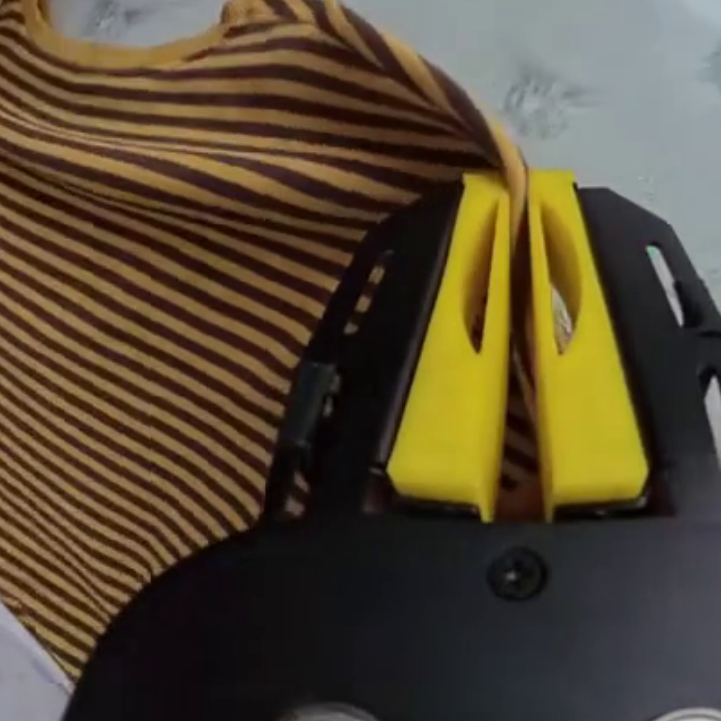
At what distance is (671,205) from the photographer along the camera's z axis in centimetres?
23.2

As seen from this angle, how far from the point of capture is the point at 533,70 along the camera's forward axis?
239mm

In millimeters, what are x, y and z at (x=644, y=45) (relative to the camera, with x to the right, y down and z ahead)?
(162, -175, 216)

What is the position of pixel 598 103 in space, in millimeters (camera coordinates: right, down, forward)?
(131, -140, 232)

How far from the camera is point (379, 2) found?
0.257 meters

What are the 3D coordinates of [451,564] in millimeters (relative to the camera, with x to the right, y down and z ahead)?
(9, 23, 57)

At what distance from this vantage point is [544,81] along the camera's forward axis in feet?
0.782

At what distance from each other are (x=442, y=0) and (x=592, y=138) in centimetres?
12.8

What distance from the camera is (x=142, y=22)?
308mm

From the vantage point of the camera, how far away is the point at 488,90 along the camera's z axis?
248mm

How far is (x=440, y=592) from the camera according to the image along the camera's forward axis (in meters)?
0.055

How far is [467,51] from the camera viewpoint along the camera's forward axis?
0.812 ft

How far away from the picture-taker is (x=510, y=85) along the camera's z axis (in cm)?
24.4
